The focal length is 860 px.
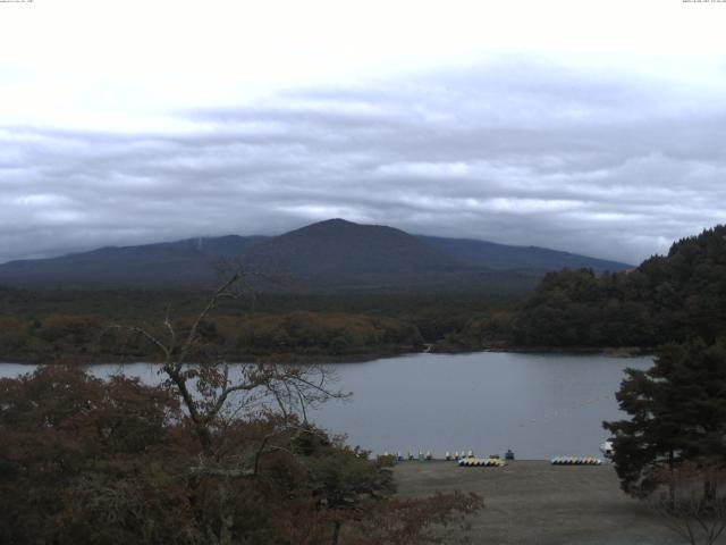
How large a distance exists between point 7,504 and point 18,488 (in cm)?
23

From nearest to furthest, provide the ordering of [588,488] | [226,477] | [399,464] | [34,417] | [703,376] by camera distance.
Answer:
[226,477]
[34,417]
[703,376]
[588,488]
[399,464]

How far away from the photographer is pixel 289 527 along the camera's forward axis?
9.19 m

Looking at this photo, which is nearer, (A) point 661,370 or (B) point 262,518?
(B) point 262,518

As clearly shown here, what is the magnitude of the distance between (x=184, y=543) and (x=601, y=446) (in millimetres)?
24866

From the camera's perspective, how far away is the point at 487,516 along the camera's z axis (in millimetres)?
20500

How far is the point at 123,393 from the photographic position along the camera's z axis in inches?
499

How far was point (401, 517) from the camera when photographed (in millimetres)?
9422

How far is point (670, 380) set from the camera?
1953 centimetres

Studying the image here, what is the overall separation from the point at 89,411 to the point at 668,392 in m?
12.5

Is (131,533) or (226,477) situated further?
(131,533)

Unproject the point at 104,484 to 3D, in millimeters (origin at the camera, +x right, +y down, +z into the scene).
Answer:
(-2892, 2371, 9664)

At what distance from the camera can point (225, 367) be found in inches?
324

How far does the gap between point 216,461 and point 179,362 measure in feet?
3.46

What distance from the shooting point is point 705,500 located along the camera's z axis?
18.1 meters

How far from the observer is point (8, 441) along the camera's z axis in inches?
450

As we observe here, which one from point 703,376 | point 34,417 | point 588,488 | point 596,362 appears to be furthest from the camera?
point 596,362

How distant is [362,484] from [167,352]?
29.1 ft

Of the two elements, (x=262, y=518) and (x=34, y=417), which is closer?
(x=262, y=518)

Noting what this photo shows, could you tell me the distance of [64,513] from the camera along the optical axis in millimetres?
9641

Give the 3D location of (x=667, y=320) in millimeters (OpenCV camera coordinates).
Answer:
(28015, 4434, 79312)

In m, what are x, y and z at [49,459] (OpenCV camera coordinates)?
(-4.16, 2.47, 11.43)

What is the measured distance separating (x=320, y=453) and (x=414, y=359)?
59014mm
